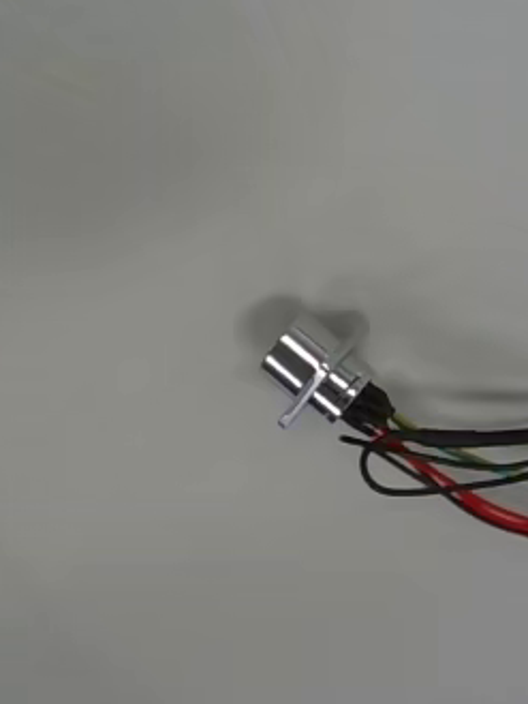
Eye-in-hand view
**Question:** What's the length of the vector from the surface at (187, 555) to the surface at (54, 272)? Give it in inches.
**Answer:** 5 in

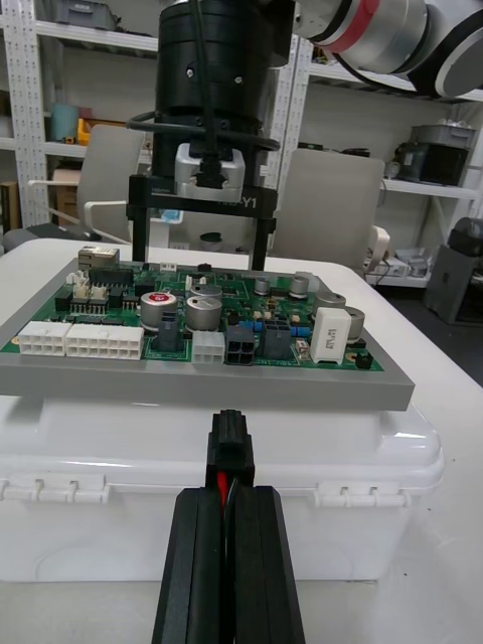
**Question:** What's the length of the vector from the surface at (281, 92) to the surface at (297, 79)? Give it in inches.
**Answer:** 5 in

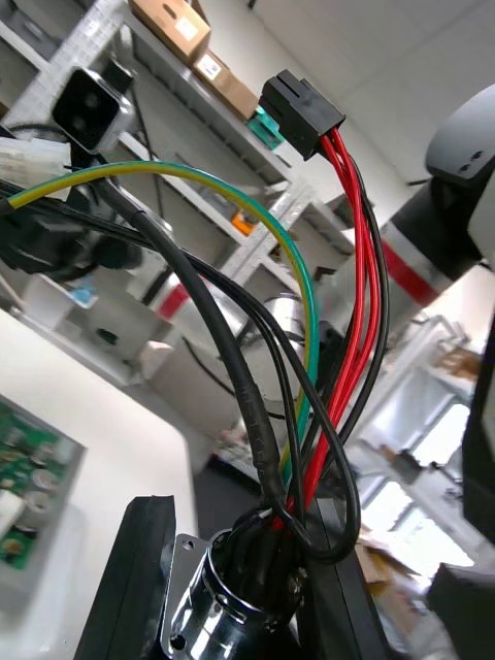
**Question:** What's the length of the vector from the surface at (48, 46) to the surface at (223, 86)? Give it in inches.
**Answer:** 41 in

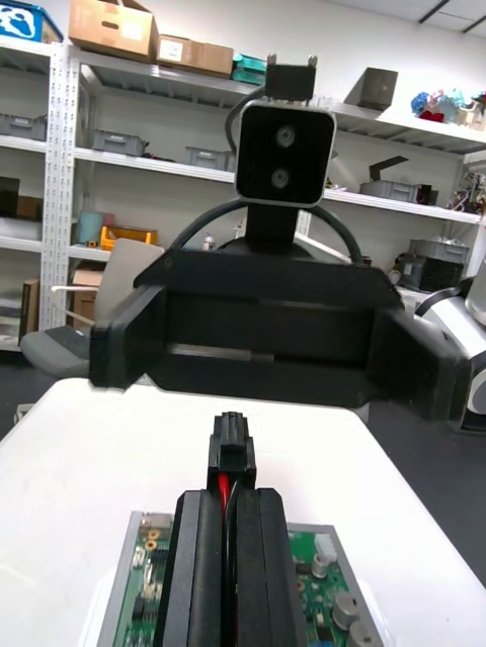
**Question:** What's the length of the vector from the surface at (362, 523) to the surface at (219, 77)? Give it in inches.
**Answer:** 96 in

